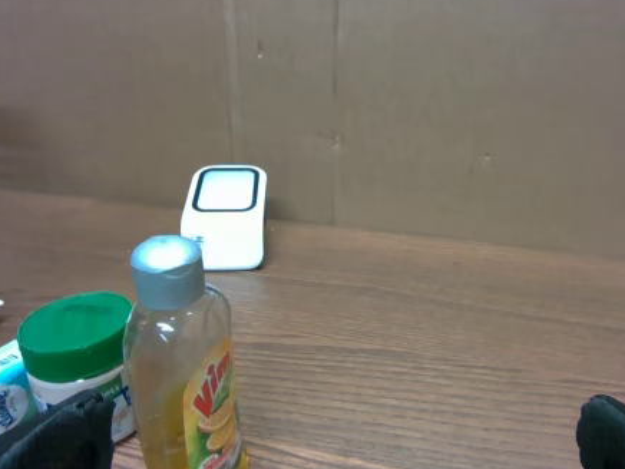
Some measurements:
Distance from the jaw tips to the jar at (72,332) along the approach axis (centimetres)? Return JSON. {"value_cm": 16}
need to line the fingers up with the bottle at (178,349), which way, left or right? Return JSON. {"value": "left"}
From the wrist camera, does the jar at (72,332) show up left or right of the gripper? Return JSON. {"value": "left"}
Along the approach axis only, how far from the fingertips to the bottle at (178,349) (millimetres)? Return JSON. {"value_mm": 102}
